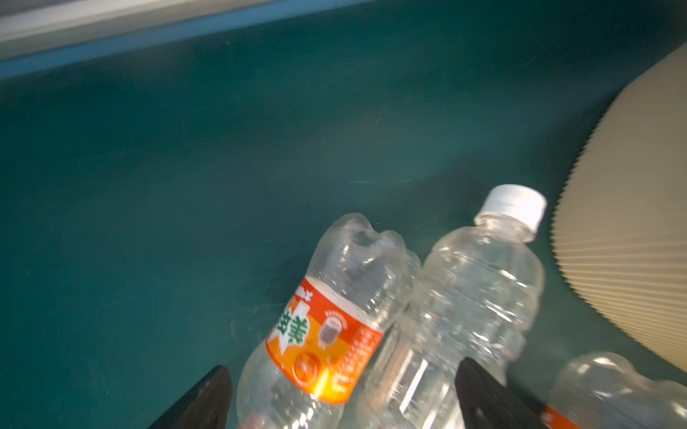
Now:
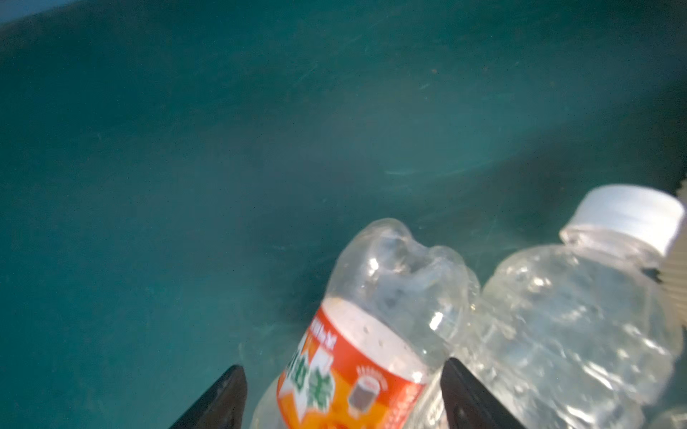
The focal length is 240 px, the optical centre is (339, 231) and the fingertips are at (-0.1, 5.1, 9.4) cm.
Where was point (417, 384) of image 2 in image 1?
[370, 329]
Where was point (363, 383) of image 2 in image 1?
[329, 322]
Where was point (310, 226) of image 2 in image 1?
[292, 223]
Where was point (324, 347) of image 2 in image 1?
[304, 301]
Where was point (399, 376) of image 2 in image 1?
[356, 320]
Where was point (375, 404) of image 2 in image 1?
[338, 339]
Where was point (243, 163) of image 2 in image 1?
[238, 176]
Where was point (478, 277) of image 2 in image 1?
[419, 258]
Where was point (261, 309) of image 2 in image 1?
[250, 292]
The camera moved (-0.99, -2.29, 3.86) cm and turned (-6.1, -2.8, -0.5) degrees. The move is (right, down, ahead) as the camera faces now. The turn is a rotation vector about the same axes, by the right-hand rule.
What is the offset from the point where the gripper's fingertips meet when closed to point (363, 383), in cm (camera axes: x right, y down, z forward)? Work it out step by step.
Same point in image 1: (329, 322)
Lens distortion: small
Corrected for the turn = (329, 322) rotated by (6.1, 2.8, 0.5) degrees = (340, 294)
Parallax in y = 294 - 383 = -89 px
Pixels from centre = 294 - 231 = 63 px
Depth = (focal length × move down - pixels from centre × move ahead) / parallax = (240 × (-2.29) - 63 × 3.86) / (-89) = (-549.6 - 243.18) / (-89) = -792.78 / (-89) = 8.9 cm
Right of the camera ≈ 0.9 cm
Down from the camera ≈ 5.2 cm
Offset = (right, down, depth) - fingertips = (0.9, 5.2, 8.9) - (-0.1, 5.1, 9.4) = (1.0, 0.1, -0.5) cm
Between the fingers? yes
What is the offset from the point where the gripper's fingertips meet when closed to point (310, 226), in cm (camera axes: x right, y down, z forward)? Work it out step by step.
Same point in image 1: (292, 223)
Lens distortion: small
Corrected for the turn = (292, 223) rotated by (6.1, 2.8, 0.5) degrees = (304, 197)
Parallax in y = 197 - 226 = -29 px
Pixels from centre = 197 - 231 = -34 px
Depth = (focal length × move down - pixels from centre × move ahead) / parallax = (240 × (-2.29) - (-34) × 3.86) / (-29) = (-549.6 - (-131.24)) / (-29) = -418.36 / (-29) = 14.4 cm
Right of the camera = (x - centre x) × depth / focal length = (310 - 339) × 14.4 / 240 = -1.7 cm
Down from the camera = (y - centre y) × depth / focal length = (226 - 231) × 14.4 / 240 = -0.3 cm
Offset = (right, down, depth) - fingertips = (-1.7, -0.3, 14.4) - (-0.1, 5.1, 9.4) = (-1.6, -5.4, 5.0) cm
Between the fingers? no
